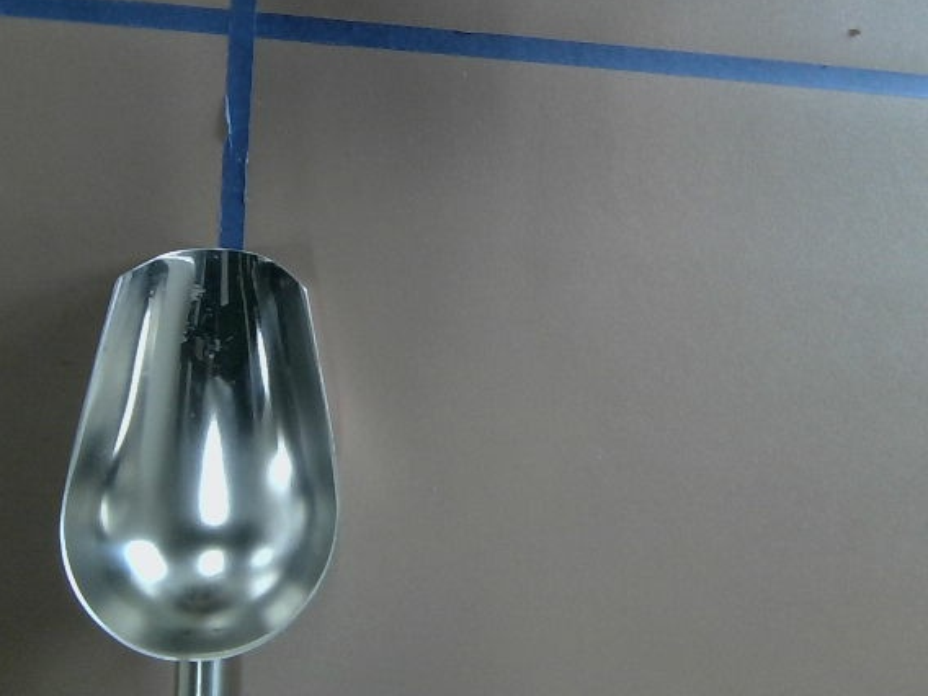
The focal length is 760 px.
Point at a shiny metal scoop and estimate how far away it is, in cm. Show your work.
Location: (200, 512)
Edges: (198, 250), (198, 660)
Size in the image = 660 − 250 = 410 px
Actual size ≈ 15.3 cm
Depth = focal length × actual size / size in the image = 760 × 15.3 / 410 = 28.4 cm
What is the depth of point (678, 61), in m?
0.319
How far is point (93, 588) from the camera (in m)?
0.272
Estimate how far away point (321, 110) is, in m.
0.304
